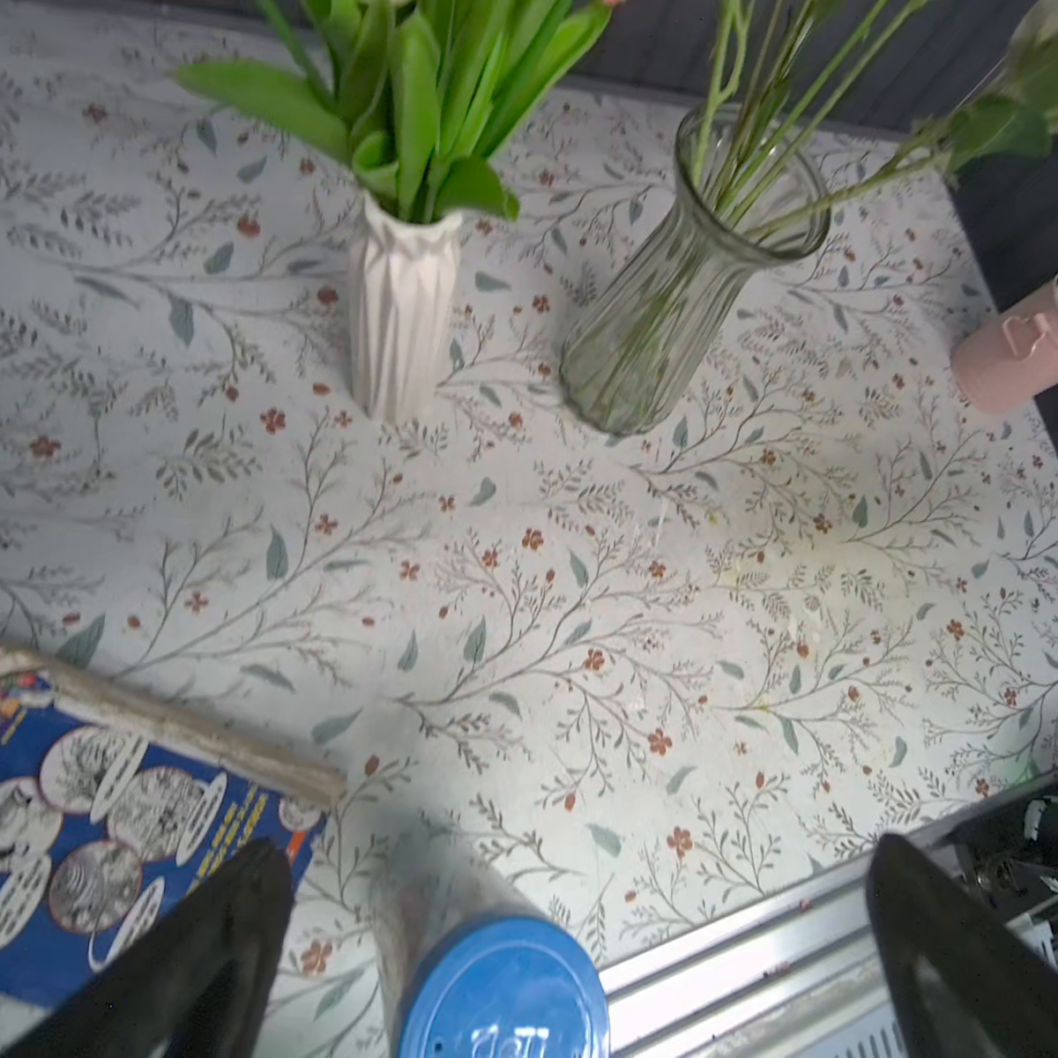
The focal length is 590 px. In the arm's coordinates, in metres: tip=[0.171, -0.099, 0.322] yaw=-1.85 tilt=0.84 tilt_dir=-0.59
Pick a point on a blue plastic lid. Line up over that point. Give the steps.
Blue plastic lid: at (511, 997)
Going straight down, the gripper lands at: (418, 769)
Gap right in the image ~ 0.015 m
Gap up in the image ~ -0.051 m
Image right, in the arm's axes = (cos(yaw), sin(yaw)) = (cos(-1.85), sin(-1.85)) = (-0.276, -0.961)
Image up, in the arm's axes = (-sin(yaw), cos(yaw)) = (0.961, -0.276)
Move = gap right * image right + gap up * image up = 0.015 * (-0.276, -0.961) + (-0.051) * (0.961, -0.276) = (-0.053, 0.000) m
New position = tip + move = (0.171, -0.099) + (-0.053, 0.000) = (0.118, -0.099) m
Length of the move = sqrt((-0.053)**2 + 0.000**2) = 0.053 m
Lined up before moving (within 0.02 m)? 0.053 >= 0.02, so no
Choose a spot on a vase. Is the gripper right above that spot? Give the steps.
Vase: at (406, 258)
Going straight down, the gripper lands at: (418, 769)
Gap right in the image ~ -0.035 m
Gap up in the image ~ 0.231 m
Image right, in the arm's axes = (cos(yaw), sin(yaw)) = (cos(-1.85), sin(-1.85)) = (-0.276, -0.961)
Image up, in the arm's axes = (-sin(yaw), cos(yaw)) = (0.961, -0.276)
Move = gap right * image right + gap up * image up = -0.035 * (-0.276, -0.961) + 0.231 * (0.961, -0.276) = (0.232, -0.030) m
New position = tip + move = (0.171, -0.099) + (0.232, -0.030) = (0.403, -0.129) m
Length of the move = sqrt(0.232**2 + (-0.030)**2) = 0.234 m
Lined up (within 0.02 m)? 0.234 >= 0.02, so no
